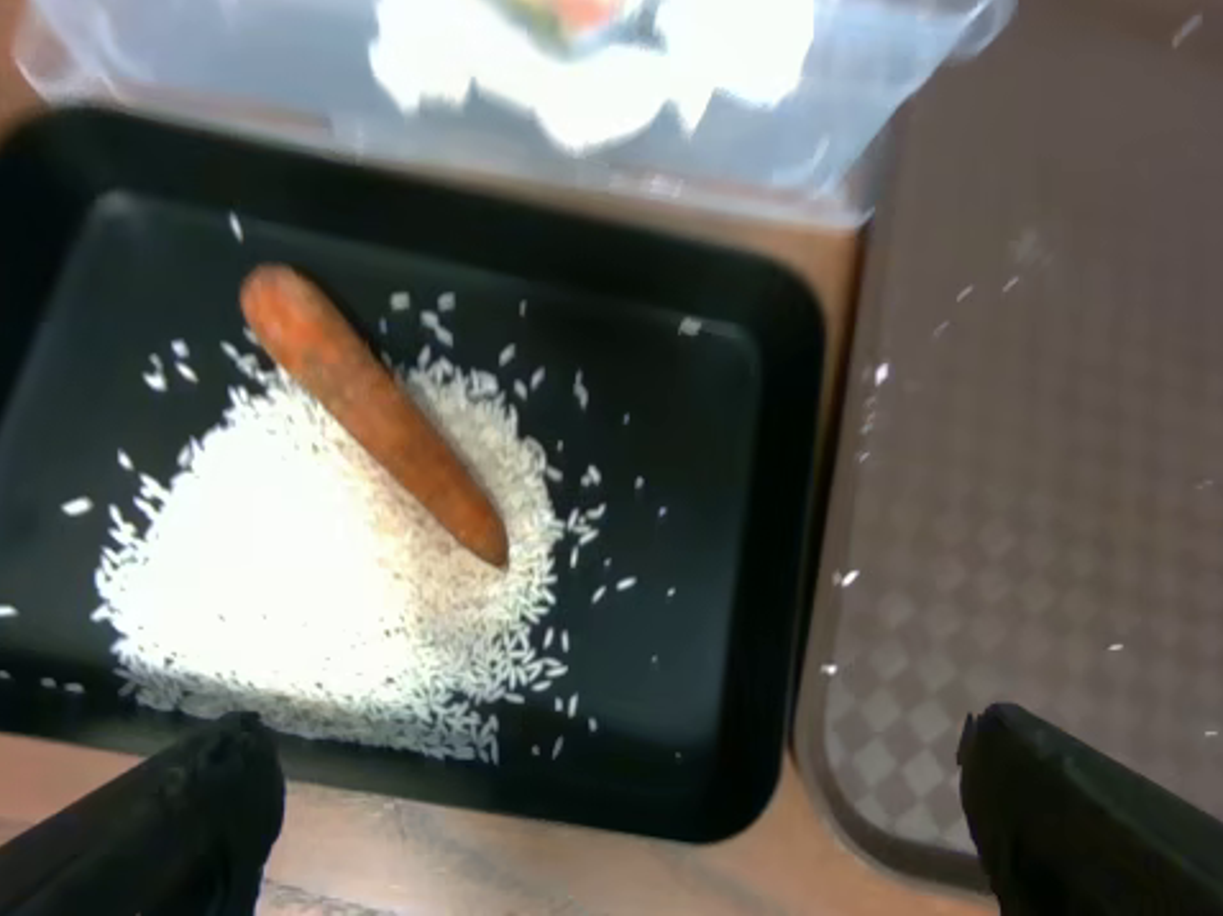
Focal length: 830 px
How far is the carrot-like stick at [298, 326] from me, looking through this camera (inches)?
Roughly 10.3 in.
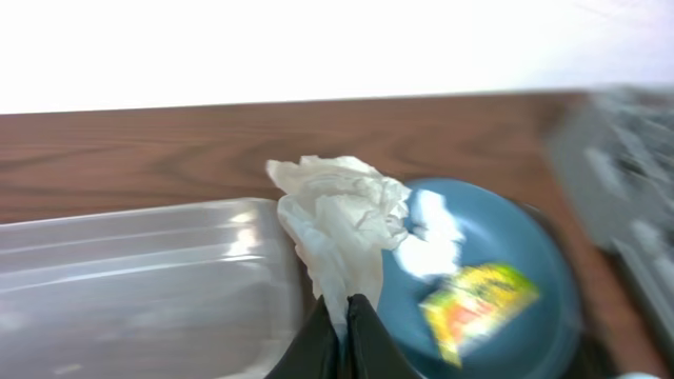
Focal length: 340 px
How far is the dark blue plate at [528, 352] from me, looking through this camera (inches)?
Roughly 11.9 in.
